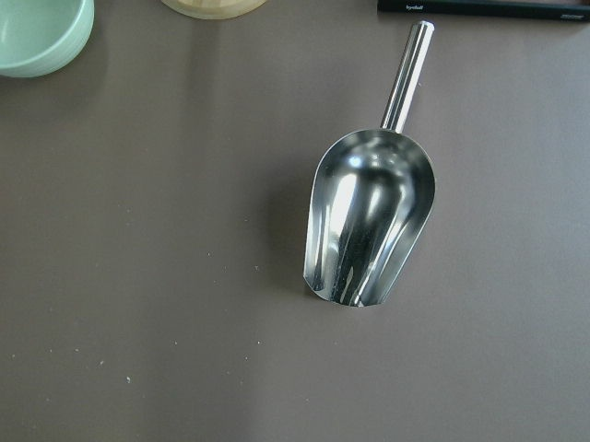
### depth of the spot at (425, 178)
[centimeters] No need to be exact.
Approx. 34 centimeters

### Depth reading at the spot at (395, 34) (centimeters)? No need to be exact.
Approx. 40 centimeters

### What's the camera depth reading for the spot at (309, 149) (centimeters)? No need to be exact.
Approx. 38 centimeters

